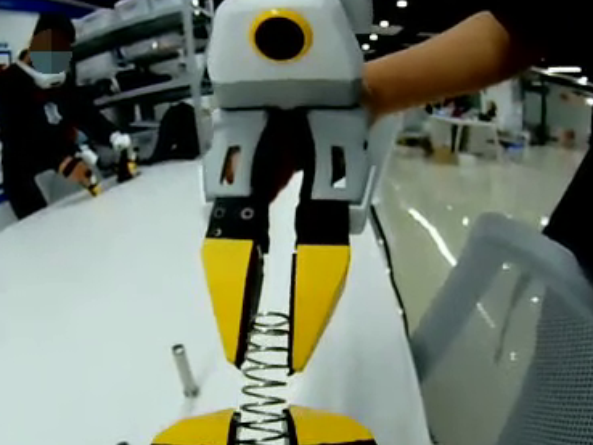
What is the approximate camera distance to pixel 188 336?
0.367 m

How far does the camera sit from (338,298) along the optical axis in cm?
12.3

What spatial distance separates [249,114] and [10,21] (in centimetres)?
294.8

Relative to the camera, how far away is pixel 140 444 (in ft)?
0.723

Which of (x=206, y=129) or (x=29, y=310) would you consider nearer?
(x=29, y=310)

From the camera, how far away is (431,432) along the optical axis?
9.98 inches

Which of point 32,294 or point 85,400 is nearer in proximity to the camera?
point 85,400

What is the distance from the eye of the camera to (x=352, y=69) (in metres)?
0.150

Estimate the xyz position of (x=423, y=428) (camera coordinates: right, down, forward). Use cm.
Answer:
(11.4, 16.8, 23.6)

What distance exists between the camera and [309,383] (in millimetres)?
298

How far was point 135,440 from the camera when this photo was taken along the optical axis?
222 millimetres

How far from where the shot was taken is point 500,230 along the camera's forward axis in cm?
28.0

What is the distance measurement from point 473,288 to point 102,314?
462 millimetres

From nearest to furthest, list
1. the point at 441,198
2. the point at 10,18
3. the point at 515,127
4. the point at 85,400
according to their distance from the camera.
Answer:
the point at 85,400, the point at 10,18, the point at 441,198, the point at 515,127

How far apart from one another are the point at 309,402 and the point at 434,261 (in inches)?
76.12

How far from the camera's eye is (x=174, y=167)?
1.492 meters

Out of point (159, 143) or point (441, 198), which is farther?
point (441, 198)

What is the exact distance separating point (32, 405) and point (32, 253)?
55.3 centimetres

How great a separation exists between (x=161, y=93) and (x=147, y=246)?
1.747m

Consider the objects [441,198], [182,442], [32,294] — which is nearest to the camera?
[182,442]

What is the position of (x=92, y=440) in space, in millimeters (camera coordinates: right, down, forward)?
(-175, 192, 213)

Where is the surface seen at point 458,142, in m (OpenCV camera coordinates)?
(2.324, -1.160, 4.372)

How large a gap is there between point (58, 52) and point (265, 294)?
1.311 meters
